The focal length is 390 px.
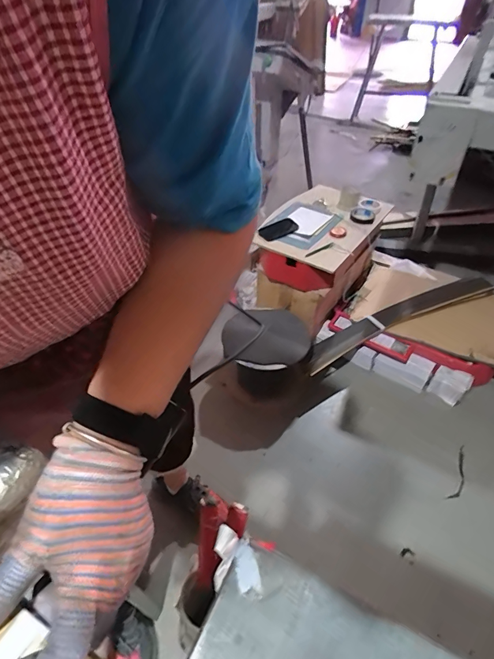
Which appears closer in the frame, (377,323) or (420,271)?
(377,323)

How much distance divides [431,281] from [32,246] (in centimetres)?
194.0

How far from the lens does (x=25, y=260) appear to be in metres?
0.211

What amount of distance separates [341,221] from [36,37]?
1474mm

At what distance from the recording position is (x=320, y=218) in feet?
5.127

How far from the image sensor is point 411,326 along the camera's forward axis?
1583 millimetres

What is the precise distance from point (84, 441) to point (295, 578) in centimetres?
19.7

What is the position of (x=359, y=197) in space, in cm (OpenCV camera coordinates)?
(46.9, -55.3, 161.5)

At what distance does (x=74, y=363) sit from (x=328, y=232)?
3.888ft

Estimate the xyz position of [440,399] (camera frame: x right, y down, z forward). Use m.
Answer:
(0.718, 0.259, 1.438)

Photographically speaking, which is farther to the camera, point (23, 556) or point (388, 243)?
point (388, 243)

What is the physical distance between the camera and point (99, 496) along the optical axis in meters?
0.256

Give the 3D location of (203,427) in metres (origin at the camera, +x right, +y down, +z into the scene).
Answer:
(-0.147, 0.332, 1.305)

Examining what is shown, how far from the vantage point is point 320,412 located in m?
1.386

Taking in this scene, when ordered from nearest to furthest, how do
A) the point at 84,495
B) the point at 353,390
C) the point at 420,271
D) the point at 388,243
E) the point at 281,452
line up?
the point at 84,495
the point at 281,452
the point at 353,390
the point at 420,271
the point at 388,243

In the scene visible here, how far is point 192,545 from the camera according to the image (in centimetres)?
108.1

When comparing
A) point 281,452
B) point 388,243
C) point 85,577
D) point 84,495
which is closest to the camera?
point 85,577

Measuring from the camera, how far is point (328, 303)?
156.5 centimetres

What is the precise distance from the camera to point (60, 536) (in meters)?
0.236

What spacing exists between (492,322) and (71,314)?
5.443ft

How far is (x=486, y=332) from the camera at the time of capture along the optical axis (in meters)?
1.492

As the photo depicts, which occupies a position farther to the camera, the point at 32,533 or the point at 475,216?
the point at 475,216
